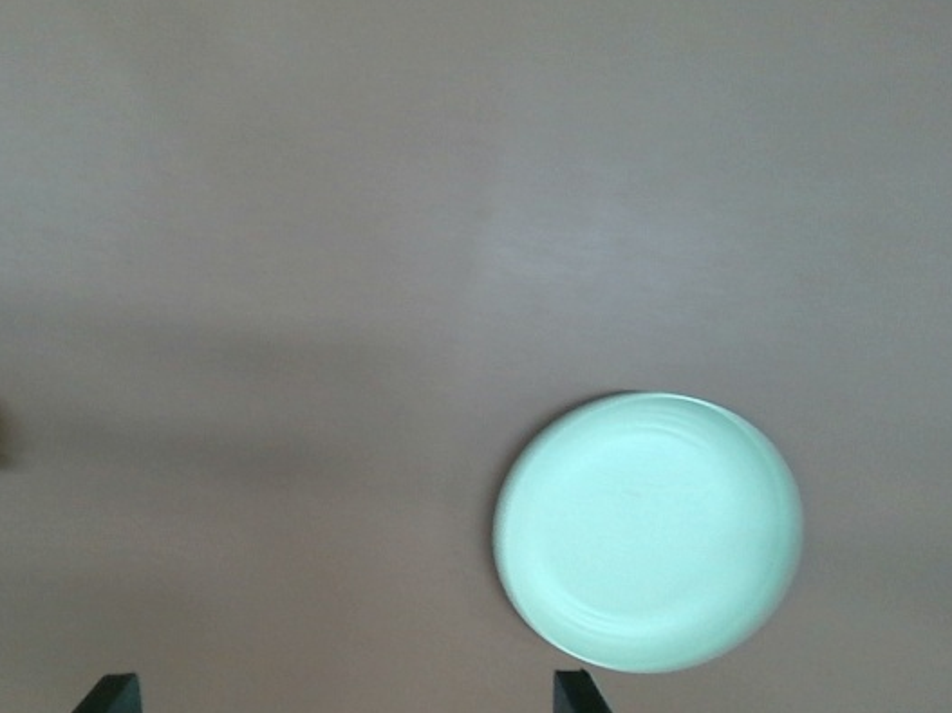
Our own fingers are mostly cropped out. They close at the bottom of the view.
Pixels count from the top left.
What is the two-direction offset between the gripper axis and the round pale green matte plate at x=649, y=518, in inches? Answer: The in-plane displacement from the gripper axis to the round pale green matte plate at x=649, y=518 amounts to 8.5 inches to the right and 2.1 inches down.
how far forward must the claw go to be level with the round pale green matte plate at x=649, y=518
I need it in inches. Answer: Depth-wise, along the approach, the round pale green matte plate at x=649, y=518 lies in front of the fingers by 15.0 inches.
